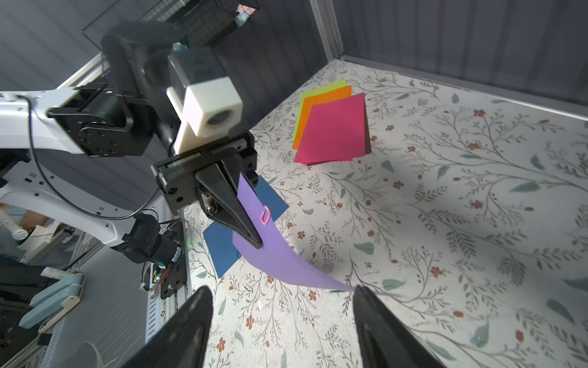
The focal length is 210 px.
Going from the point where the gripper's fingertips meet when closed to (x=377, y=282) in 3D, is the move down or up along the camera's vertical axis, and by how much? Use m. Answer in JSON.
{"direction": "down", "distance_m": 0.090}

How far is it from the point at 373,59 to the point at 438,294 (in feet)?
2.058

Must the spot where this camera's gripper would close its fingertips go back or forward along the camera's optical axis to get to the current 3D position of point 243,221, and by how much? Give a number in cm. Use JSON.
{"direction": "forward", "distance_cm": 8.2}

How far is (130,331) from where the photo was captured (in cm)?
48.0

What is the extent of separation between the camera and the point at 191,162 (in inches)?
7.19

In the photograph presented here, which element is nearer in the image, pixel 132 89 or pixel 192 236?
pixel 132 89

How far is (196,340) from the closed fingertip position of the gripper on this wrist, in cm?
3.9

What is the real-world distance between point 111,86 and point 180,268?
408mm

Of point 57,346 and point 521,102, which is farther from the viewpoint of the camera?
point 57,346

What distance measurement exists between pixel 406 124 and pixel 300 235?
31.2cm

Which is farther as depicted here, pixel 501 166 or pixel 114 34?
pixel 501 166

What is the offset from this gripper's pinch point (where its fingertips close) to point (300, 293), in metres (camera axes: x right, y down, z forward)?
(0.027, 0.127, 0.254)

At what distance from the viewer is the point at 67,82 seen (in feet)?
1.692

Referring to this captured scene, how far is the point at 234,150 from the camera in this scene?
0.201 m

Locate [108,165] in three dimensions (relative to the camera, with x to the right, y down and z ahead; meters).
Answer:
(-0.575, -0.047, 0.672)

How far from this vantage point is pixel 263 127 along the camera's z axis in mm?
704

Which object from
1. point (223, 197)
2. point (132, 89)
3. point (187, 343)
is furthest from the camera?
point (132, 89)

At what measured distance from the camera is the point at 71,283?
65.8 centimetres

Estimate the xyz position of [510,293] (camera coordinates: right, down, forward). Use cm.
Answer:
(26.3, 12.2, 23.9)

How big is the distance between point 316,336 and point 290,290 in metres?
0.076

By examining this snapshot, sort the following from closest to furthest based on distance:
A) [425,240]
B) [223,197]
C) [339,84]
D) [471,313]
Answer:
[223,197] < [471,313] < [425,240] < [339,84]

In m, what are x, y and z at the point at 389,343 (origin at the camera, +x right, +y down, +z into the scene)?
(0.033, 0.048, 0.066)

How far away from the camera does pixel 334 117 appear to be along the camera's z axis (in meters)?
0.553

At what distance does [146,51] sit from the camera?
0.610ft

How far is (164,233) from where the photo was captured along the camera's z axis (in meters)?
0.613

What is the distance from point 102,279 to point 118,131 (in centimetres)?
67.4

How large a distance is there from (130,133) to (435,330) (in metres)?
0.421
